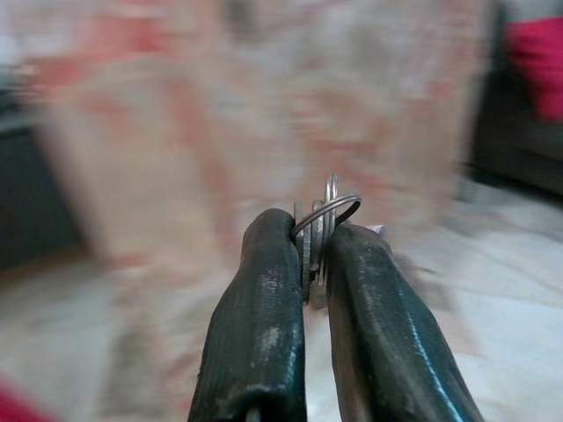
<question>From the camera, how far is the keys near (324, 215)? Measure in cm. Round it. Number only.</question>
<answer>9</answer>
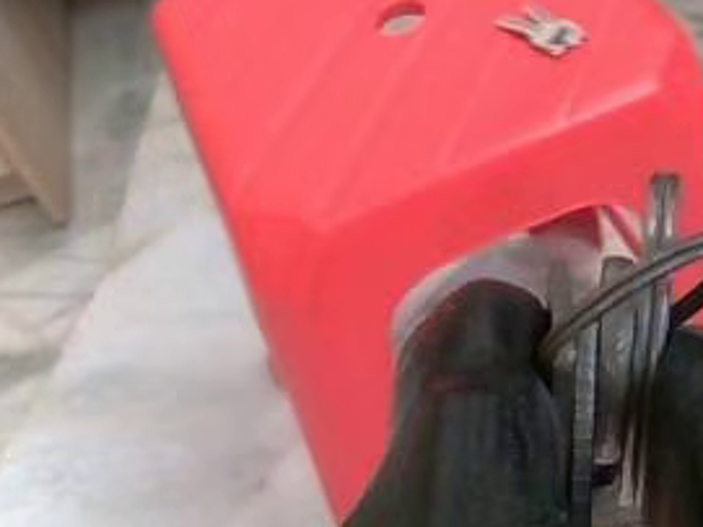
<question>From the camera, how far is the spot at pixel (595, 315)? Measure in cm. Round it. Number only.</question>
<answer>8</answer>
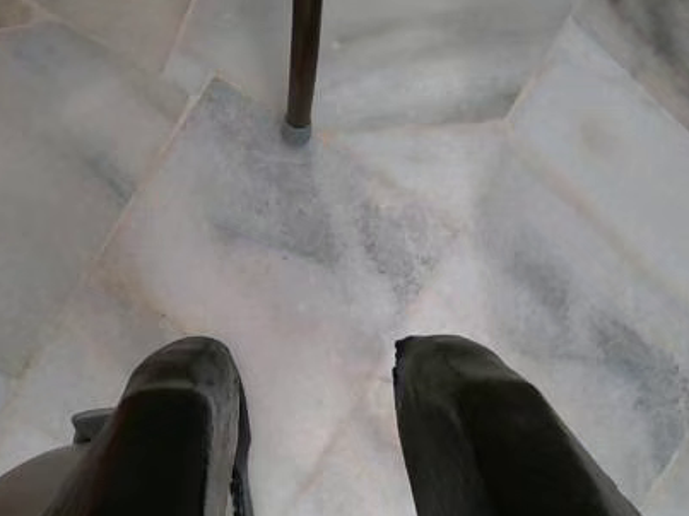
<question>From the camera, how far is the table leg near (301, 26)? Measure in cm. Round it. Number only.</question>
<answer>53</answer>
